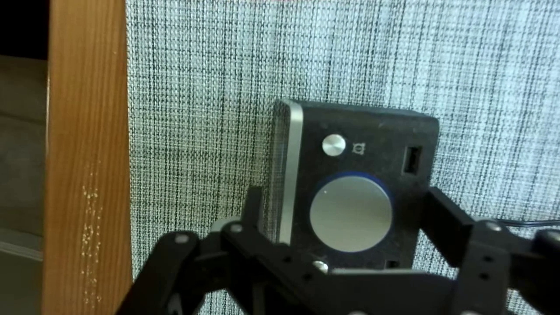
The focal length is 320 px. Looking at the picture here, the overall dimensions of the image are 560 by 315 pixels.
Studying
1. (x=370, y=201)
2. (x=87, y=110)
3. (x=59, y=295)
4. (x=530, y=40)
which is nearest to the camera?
(x=370, y=201)

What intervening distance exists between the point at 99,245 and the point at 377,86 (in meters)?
0.23

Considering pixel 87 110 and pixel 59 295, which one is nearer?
pixel 87 110

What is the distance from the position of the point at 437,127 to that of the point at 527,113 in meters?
0.09

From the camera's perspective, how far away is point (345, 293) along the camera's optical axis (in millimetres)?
78

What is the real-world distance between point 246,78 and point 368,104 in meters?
0.08

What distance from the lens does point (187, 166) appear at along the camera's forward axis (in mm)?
220

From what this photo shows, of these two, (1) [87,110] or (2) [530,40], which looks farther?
(1) [87,110]

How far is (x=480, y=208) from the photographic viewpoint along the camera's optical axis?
0.21m

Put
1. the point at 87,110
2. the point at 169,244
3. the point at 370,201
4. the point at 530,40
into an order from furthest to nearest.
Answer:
the point at 87,110 → the point at 530,40 → the point at 370,201 → the point at 169,244

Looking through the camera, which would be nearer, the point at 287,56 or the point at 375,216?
the point at 375,216

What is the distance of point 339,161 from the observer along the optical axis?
0.485 ft

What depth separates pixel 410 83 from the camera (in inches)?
7.79

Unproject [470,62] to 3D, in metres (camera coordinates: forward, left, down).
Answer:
(0.193, -0.114, -0.058)

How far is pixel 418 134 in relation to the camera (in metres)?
0.15

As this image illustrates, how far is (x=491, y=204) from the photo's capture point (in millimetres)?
212

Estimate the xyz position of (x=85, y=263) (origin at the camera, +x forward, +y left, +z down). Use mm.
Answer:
(244, 148, 79)

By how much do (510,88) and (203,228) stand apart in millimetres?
218

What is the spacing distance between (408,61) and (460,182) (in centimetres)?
8.5

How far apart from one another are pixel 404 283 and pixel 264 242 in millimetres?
44

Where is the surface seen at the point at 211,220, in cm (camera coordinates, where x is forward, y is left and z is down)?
(22.8, 4.9, 4.3)

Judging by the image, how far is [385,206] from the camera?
151mm

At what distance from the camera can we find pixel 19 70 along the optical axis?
2.940ft
